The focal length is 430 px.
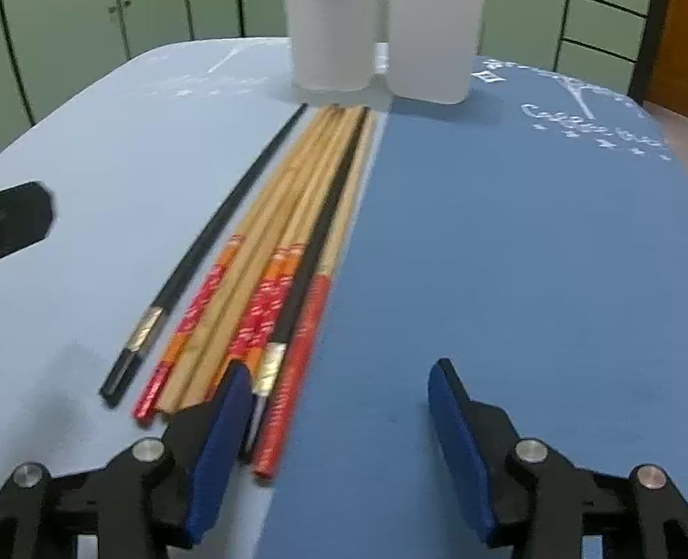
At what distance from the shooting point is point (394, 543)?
0.329 feet

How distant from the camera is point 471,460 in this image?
79mm

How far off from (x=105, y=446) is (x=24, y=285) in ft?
0.34

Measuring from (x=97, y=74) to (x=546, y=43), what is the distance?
6.270 feet

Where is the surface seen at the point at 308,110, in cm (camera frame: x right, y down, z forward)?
(-2.5, -12.0, 28.5)

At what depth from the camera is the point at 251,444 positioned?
0.390 ft

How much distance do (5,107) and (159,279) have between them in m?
1.47

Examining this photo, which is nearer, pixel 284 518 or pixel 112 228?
pixel 284 518

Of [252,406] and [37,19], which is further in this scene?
[37,19]

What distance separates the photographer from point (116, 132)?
0.27 meters

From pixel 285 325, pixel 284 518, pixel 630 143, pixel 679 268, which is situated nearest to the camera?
pixel 284 518

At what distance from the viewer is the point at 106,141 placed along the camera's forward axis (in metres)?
0.27

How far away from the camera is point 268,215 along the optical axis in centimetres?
19.1

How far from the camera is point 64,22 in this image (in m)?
1.06

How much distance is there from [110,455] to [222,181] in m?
0.15

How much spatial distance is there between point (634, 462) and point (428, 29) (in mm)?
283

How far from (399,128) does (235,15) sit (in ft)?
7.38

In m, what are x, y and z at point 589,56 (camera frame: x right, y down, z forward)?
(1.114, -0.997, 1.494)

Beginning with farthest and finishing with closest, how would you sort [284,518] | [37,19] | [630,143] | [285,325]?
[37,19] > [630,143] > [285,325] > [284,518]

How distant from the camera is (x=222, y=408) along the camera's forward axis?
9.5 cm

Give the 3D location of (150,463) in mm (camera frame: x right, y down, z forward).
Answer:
(-37, 36, 70)

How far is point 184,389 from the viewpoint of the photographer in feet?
0.42
